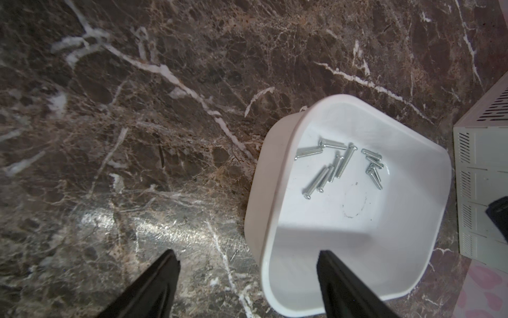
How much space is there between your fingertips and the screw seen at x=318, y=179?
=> 143 millimetres away.
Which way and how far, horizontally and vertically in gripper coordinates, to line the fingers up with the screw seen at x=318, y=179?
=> Shift 82 millimetres right and 27 millimetres down.
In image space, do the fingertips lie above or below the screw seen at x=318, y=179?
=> The fingertips appear below the screw seen at x=318, y=179 in the image.
